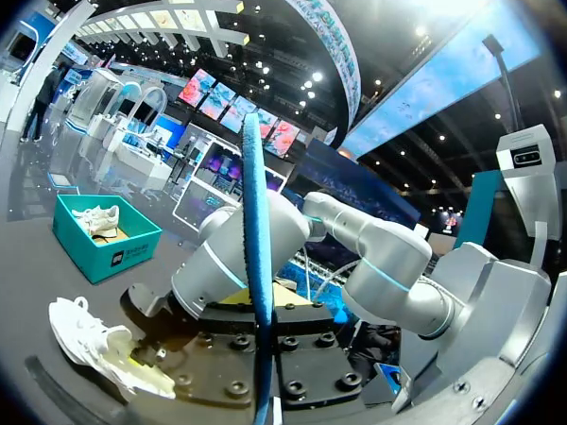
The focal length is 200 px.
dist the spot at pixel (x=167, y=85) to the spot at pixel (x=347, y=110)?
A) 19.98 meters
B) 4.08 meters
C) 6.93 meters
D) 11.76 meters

C) 6.93 meters

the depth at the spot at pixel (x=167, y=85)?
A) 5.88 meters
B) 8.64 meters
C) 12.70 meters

A) 5.88 meters

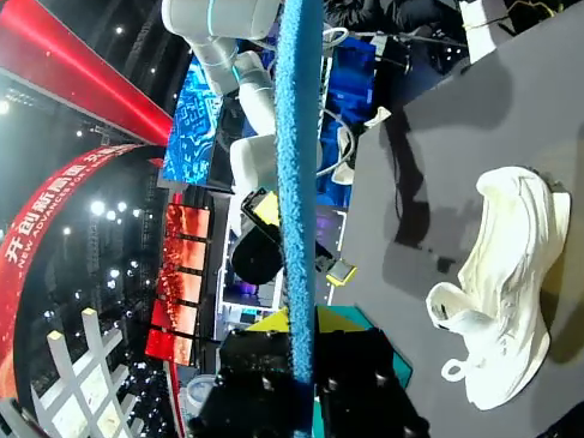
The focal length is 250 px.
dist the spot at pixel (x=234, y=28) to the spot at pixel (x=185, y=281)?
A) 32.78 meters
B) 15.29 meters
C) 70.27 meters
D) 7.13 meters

D) 7.13 meters

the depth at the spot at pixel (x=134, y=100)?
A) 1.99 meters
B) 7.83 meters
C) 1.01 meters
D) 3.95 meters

D) 3.95 meters

